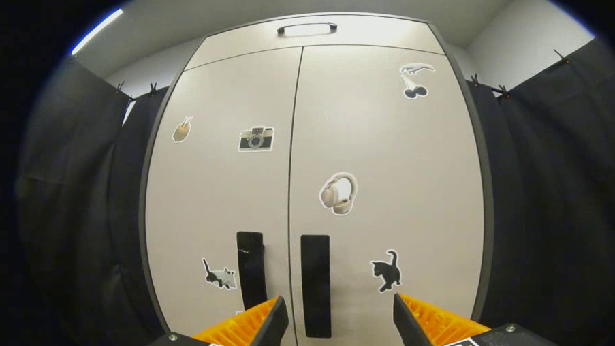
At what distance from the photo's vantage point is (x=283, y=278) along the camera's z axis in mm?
236

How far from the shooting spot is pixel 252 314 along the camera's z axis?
110 millimetres

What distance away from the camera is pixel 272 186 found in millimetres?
270

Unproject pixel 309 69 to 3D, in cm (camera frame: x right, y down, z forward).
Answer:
(-0.2, -19.1, 31.6)

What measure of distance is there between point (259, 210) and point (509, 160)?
937 millimetres

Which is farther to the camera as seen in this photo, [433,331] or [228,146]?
[228,146]

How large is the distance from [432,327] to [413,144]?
23.8 cm

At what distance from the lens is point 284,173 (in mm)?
272

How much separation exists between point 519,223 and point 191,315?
1.018 metres

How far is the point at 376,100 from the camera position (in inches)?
11.11

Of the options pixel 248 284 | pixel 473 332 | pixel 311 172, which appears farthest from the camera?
pixel 311 172

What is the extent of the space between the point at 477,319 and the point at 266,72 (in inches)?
21.57

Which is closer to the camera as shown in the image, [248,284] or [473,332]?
[473,332]

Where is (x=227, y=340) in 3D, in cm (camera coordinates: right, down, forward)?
(-4.7, 9.5, 7.5)

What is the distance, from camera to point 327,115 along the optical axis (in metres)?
0.286

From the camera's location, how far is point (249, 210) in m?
0.266

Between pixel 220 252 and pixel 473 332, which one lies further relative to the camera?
pixel 220 252

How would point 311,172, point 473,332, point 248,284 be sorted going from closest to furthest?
point 473,332, point 248,284, point 311,172

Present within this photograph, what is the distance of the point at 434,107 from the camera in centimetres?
26.5

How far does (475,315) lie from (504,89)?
3.317 ft

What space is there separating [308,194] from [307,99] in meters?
0.155

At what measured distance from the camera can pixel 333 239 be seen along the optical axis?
241mm

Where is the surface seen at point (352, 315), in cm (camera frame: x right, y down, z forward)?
(5.0, 19.8, 21.0)
